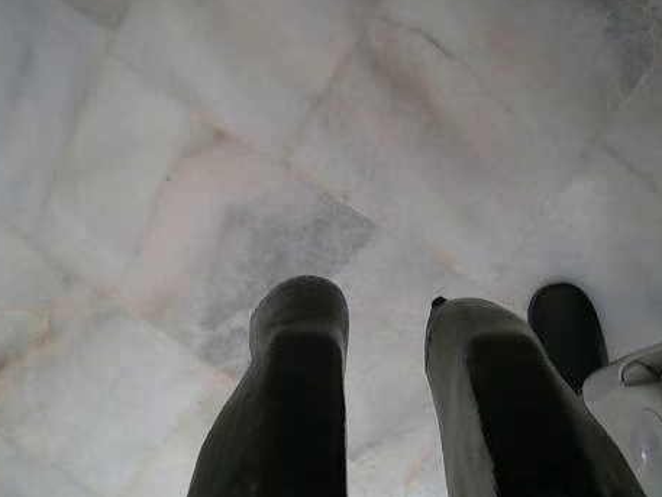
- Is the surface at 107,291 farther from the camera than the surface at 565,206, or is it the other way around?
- The surface at 107,291
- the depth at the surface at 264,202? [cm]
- 69.8 cm
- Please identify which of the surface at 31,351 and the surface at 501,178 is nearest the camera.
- The surface at 501,178
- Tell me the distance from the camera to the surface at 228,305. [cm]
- 71.1 cm
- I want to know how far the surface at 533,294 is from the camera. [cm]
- 63.5 cm
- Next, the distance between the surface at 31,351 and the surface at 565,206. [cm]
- 69.1 cm
